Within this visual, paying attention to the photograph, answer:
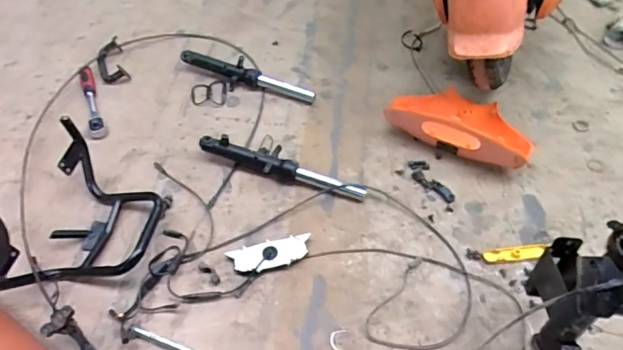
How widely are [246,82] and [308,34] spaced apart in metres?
0.236

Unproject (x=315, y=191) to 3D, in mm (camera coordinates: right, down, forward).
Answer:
(8, 32, 900)

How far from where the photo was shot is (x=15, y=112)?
1001 mm

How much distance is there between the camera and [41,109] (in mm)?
1022

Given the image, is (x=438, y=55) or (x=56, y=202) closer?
(x=56, y=202)

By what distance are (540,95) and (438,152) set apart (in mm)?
317

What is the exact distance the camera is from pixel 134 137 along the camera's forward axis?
965mm

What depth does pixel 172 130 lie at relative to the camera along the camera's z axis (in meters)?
0.984

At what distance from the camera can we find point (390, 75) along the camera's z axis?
1.095 m

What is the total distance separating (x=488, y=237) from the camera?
32.94 inches

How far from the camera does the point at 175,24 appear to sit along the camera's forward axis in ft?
3.902

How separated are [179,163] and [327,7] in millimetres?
596

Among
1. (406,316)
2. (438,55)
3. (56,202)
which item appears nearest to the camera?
(406,316)

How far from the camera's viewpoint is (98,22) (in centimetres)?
110.4

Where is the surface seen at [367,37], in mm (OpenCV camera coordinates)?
(145, -355, 1176)

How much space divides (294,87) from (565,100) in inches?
24.19

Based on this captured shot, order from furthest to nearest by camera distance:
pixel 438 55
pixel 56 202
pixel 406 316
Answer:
pixel 438 55 → pixel 56 202 → pixel 406 316

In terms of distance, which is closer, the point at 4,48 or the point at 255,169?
the point at 255,169

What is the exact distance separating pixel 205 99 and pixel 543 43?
0.852m

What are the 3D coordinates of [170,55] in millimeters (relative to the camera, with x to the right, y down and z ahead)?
(-339, -289, 1100)

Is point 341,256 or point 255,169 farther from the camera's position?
point 255,169

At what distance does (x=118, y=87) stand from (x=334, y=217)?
0.597 metres

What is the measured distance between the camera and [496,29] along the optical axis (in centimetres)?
83.7
